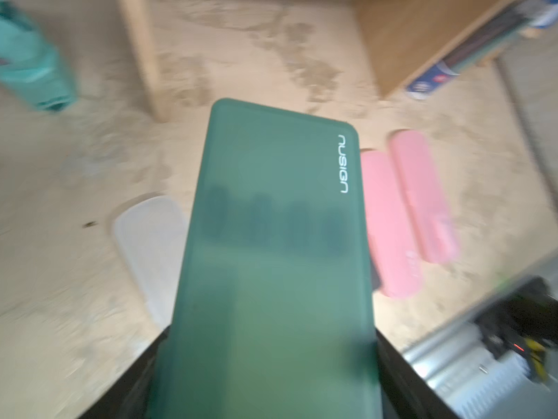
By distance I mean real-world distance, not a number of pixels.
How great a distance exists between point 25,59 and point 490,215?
2.459ft

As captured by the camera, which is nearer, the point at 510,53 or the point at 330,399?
the point at 330,399

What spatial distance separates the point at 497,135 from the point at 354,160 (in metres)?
0.68

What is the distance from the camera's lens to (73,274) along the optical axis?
0.25 metres

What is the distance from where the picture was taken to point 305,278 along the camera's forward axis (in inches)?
3.24

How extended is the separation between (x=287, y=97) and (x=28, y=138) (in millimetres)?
337

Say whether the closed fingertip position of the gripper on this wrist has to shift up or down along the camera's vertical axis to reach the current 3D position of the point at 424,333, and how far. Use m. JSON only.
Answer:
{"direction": "down", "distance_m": 0.136}

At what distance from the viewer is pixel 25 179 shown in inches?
9.71

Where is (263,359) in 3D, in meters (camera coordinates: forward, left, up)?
(0.072, 0.005, -0.043)

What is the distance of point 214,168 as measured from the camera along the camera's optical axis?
0.09m

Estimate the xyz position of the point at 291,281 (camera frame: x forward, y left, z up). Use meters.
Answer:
(0.081, -0.004, -0.023)

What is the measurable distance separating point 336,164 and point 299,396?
78 mm

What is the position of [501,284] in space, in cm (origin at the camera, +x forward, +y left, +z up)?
(46.8, -42.8, -13.4)

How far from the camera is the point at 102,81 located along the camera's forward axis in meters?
0.29

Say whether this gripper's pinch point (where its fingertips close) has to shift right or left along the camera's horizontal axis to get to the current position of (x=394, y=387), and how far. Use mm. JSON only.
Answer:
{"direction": "right", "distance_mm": 36}

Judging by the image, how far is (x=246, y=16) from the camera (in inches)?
15.08

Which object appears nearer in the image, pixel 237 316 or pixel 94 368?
pixel 237 316

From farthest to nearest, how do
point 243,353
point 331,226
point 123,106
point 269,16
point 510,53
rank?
1. point 510,53
2. point 269,16
3. point 123,106
4. point 331,226
5. point 243,353

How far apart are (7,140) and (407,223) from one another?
1.832ft

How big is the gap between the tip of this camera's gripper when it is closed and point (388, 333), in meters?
0.34

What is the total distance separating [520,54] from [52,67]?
0.93 m

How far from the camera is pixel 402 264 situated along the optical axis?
1.291ft

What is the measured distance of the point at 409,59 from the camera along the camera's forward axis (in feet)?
1.23

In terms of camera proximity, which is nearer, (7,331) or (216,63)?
(7,331)

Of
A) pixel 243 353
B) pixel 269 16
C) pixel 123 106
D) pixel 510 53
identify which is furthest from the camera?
pixel 510 53

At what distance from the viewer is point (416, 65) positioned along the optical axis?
368mm

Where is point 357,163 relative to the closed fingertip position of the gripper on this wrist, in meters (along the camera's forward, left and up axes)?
(0.008, -0.038, 0.067)
